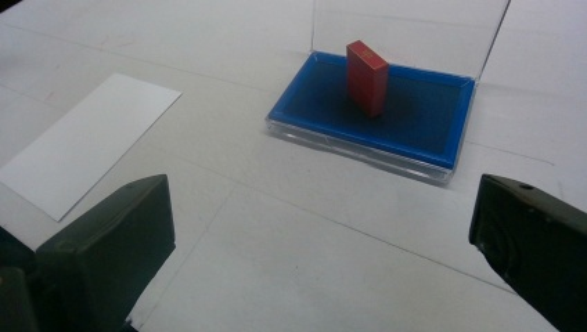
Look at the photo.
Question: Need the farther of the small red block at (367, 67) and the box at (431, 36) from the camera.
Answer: the box

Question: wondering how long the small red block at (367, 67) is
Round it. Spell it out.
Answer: five centimetres

